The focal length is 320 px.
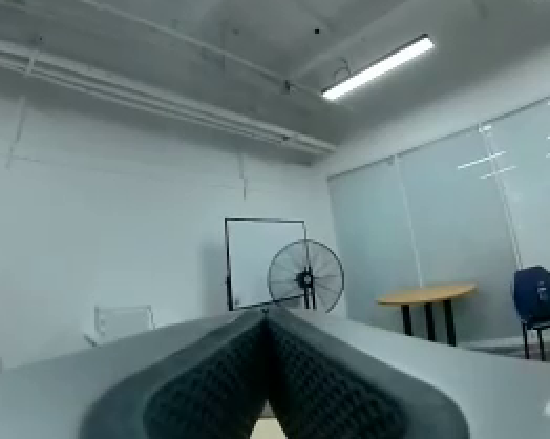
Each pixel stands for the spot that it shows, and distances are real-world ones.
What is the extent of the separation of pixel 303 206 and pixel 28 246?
3188 millimetres

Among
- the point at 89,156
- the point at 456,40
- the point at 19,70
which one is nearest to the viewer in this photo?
the point at 19,70

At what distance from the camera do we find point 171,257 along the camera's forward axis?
2.88 meters

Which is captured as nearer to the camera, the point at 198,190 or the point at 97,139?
the point at 97,139

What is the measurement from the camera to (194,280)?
299.8cm

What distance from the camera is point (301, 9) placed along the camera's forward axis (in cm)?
278.5

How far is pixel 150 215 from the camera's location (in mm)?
2791

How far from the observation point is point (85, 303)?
227.3 centimetres

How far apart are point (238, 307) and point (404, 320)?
1.55 metres

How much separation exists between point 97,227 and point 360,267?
10.043 feet

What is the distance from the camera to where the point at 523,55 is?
2.57 m

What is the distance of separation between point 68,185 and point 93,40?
1425 mm

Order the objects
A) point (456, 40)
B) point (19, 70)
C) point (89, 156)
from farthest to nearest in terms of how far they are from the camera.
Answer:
point (456, 40) → point (89, 156) → point (19, 70)

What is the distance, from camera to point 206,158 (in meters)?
3.35

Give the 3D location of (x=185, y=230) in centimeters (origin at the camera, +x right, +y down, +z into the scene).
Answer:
(-85.8, 11.5, 302.5)

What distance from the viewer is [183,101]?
259.5 cm

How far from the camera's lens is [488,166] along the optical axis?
2957 millimetres

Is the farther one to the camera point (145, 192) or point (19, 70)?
point (145, 192)

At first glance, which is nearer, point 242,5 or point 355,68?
point 242,5

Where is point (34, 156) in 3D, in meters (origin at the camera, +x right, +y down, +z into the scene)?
(-1.917, -0.429, 2.125)

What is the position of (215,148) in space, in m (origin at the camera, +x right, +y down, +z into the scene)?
(-0.677, -0.793, 3.457)

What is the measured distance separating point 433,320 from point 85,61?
4.29m

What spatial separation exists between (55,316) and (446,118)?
4199mm
